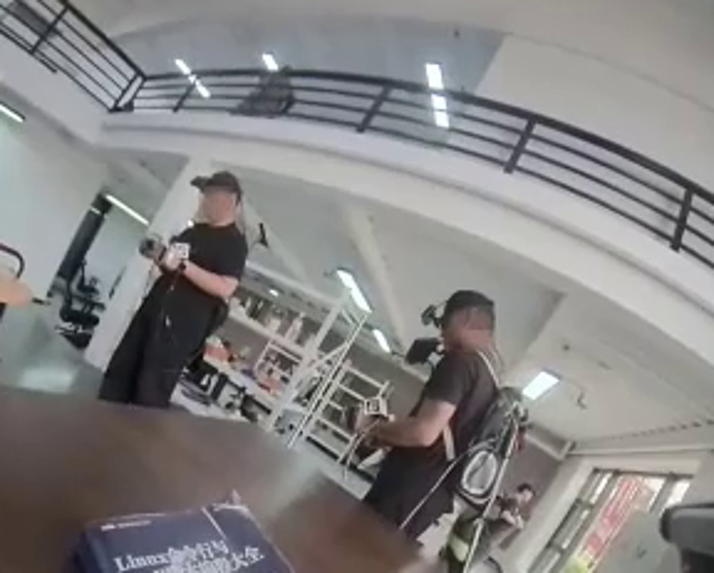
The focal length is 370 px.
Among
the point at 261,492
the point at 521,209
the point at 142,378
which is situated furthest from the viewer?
the point at 521,209

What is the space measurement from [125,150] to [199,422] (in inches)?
184.31

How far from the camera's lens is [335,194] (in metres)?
3.046

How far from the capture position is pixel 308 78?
151.35 inches

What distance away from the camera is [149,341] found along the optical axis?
1.827 meters

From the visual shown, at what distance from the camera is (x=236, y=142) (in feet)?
11.401

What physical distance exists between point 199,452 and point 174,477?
17.6 centimetres

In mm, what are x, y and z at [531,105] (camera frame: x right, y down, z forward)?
(1468, -1558, 3178)

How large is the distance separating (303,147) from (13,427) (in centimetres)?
311.0

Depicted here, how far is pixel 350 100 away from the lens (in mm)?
3706

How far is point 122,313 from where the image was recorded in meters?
3.075

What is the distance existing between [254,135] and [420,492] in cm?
319.8

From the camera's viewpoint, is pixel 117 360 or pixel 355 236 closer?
pixel 117 360

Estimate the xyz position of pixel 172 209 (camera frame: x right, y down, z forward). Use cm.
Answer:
(-167.0, -79.7, 333.5)

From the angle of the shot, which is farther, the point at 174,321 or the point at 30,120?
the point at 30,120

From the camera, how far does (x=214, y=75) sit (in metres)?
4.458

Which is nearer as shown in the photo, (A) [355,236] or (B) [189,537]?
(B) [189,537]

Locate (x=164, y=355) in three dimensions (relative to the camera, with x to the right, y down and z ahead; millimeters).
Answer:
(-1037, 337, 1842)

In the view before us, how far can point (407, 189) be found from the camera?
2772 mm

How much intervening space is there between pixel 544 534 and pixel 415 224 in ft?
16.796

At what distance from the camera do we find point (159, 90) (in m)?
4.908

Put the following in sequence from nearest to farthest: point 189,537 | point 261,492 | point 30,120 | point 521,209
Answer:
1. point 189,537
2. point 261,492
3. point 521,209
4. point 30,120

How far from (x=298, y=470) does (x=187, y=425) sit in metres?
0.381
